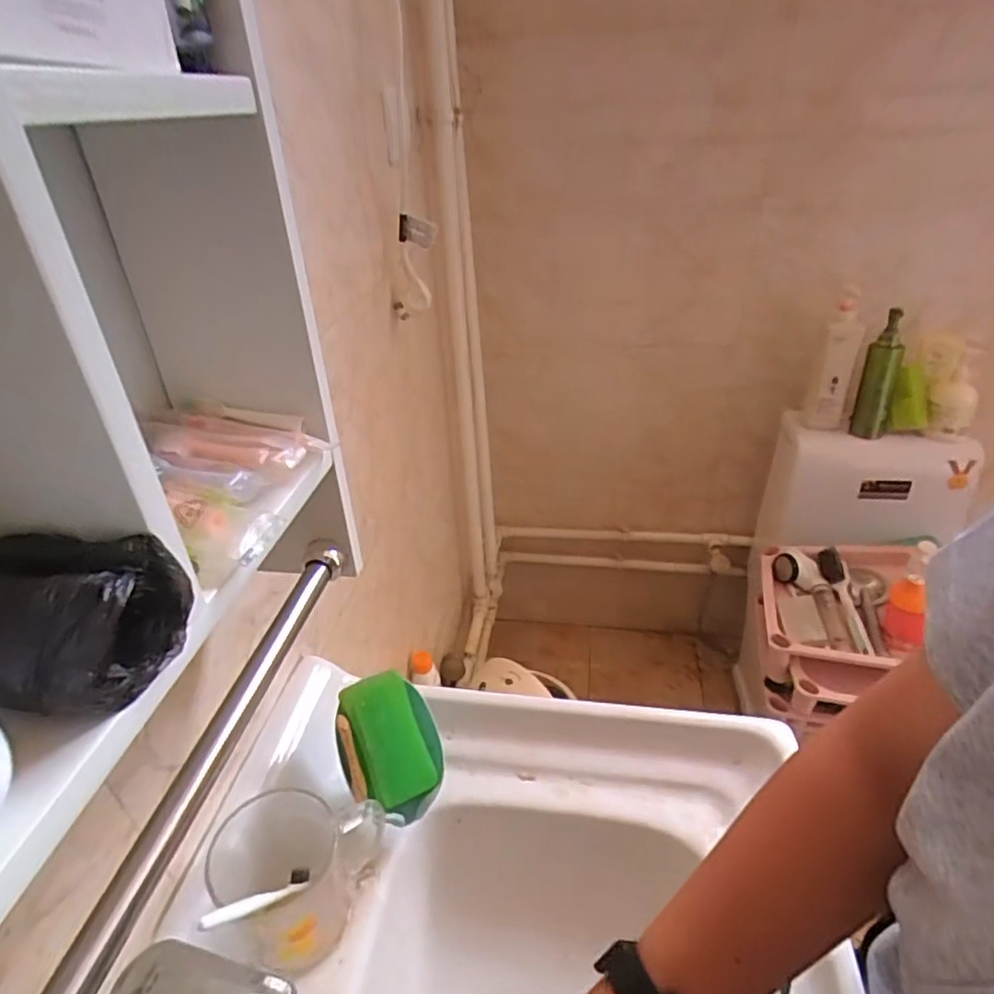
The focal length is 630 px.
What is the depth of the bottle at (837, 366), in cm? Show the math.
Edges: (855, 287), (817, 430)
True size across the line of sight ≈ 28.9 cm
Apparent size = √((855 - 817)² + (430 - 287)²) = 148 px
Depth = focal length · true size / apparent size = 630 · 28.9 / 148 = 123.0 cm
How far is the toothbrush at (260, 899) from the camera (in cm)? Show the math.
Edges: (198, 929), (309, 875)
True size across the line of sight ≈ 8.3 cm
Apparent size = √((309 - 198)² + (929 - 875)²) = 123 px
Depth = focal length · true size / apparent size = 630 · 8.3 / 123 = 42.5 cm
